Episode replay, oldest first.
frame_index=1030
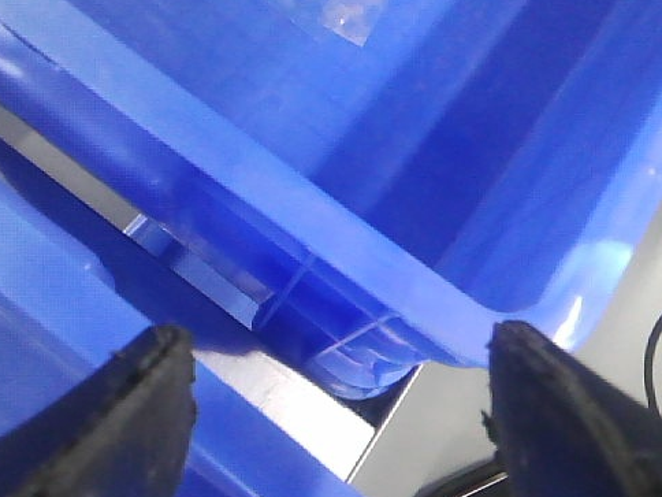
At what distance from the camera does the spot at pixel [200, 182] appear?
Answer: 19.1 centimetres
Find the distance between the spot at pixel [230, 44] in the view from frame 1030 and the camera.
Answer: 38.5 centimetres
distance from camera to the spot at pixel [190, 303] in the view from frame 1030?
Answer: 32.0 centimetres
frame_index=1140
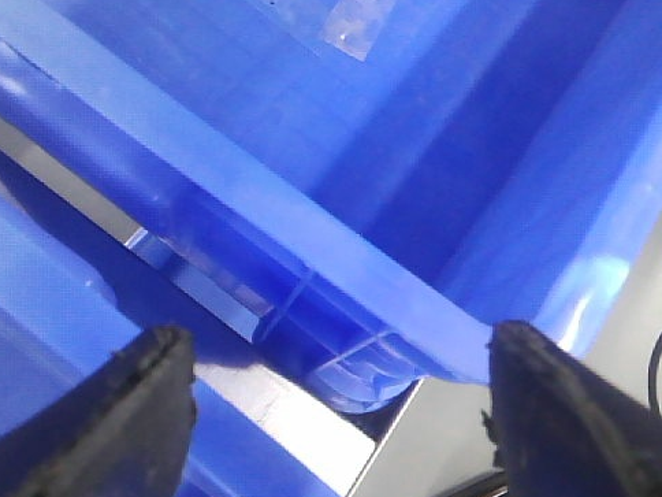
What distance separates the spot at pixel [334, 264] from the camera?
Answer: 17.8 centimetres
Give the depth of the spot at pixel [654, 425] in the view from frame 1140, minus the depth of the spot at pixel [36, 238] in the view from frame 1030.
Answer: -7.6 centimetres
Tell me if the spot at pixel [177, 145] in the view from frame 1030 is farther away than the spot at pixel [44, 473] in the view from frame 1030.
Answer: yes
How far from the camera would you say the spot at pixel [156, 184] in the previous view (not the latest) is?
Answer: 19.2 centimetres
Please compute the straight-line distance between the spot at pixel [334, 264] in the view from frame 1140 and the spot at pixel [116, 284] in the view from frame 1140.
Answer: 17.8 centimetres
